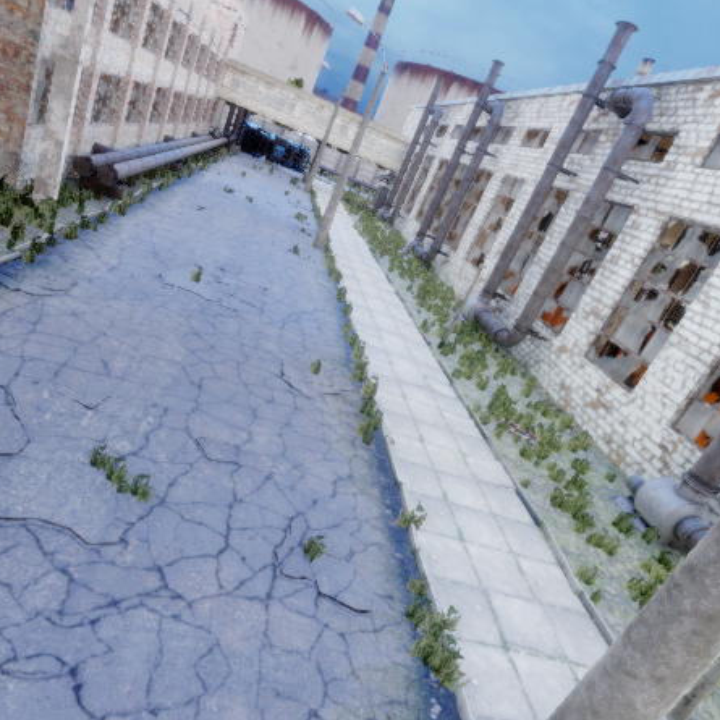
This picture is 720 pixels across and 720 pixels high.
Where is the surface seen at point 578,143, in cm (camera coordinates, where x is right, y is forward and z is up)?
(1392, 3344, 1392)

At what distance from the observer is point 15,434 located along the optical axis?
6.85 meters

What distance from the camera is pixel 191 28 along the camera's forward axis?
1212 inches

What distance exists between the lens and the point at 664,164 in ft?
56.8

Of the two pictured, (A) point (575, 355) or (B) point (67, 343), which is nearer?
(B) point (67, 343)

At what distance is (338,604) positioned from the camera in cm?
674

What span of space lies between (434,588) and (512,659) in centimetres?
129

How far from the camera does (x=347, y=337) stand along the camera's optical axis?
15617 millimetres

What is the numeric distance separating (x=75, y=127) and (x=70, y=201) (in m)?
4.62

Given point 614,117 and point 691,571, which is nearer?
point 691,571

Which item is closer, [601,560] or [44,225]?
[601,560]

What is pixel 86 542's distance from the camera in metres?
5.93

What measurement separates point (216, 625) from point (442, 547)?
4135mm

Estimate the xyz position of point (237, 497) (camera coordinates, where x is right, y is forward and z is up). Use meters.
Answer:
(-1.84, 7.69, -2.04)

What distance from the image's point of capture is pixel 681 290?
38663 mm

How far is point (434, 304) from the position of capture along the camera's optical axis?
2329 cm

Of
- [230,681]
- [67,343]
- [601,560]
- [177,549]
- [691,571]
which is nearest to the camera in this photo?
[691,571]

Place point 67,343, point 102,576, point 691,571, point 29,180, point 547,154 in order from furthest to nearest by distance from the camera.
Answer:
point 547,154 → point 29,180 → point 67,343 → point 102,576 → point 691,571

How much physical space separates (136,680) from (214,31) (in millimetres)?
42715

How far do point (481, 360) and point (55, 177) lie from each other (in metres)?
15.2

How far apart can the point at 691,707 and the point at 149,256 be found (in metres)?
15.6

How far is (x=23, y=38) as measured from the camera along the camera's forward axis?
14.2 m

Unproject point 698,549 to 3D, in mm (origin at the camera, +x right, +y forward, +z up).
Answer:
(1976, 3165, -1104)
